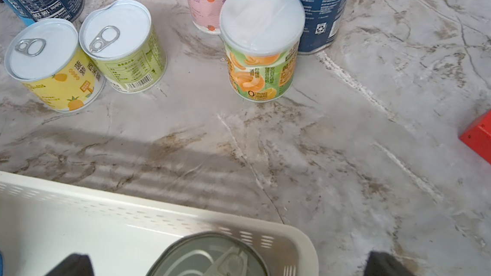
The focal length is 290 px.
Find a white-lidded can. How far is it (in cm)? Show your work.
Pixel: (117, 35)
Edge pixels: (94, 62), (155, 33)
Size in pixels = sqrt((155 - 94)^2 + (62 - 33)^2) = 68 px
Real size ≈ 6.4 cm
Depth = focal length * real size / size in pixels = 290 * 6.4 / 68 = 27.3 cm
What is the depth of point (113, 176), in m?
0.290
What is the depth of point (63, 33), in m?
0.300
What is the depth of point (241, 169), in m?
0.283
